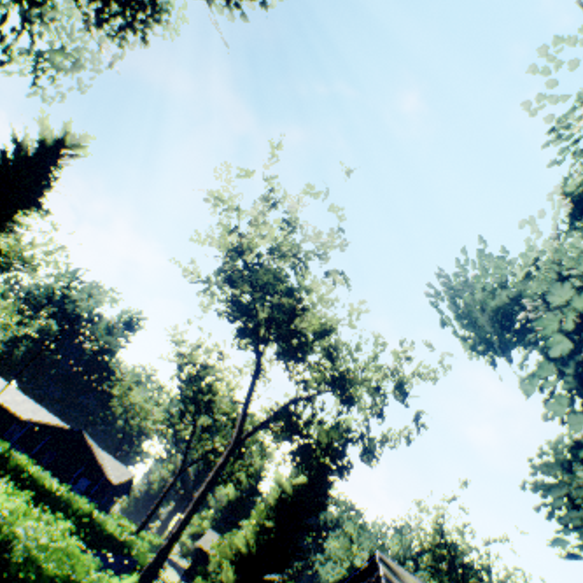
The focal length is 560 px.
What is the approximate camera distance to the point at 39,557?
946 centimetres

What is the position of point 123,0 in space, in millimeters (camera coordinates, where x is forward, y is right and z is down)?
(16005, -4480, -8094)

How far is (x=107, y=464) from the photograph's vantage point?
71346 millimetres

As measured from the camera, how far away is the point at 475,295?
16295 millimetres

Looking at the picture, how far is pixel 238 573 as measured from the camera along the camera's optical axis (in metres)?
39.4

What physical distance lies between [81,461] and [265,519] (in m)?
37.0

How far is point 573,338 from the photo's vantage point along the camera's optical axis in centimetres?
1288

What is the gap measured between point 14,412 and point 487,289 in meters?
65.7

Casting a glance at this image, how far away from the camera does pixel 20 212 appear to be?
3878 centimetres

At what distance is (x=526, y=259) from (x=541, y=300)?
239 centimetres

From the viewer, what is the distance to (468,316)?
1835cm

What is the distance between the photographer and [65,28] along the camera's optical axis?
22.1m

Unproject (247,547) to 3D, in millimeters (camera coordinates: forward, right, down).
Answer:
(39422, -2488, 17101)

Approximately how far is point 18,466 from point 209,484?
18.4m

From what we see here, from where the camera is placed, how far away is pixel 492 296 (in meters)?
17.7

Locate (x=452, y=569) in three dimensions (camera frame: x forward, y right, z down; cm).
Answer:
(5505, 1642, 2748)

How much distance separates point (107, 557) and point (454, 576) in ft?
149
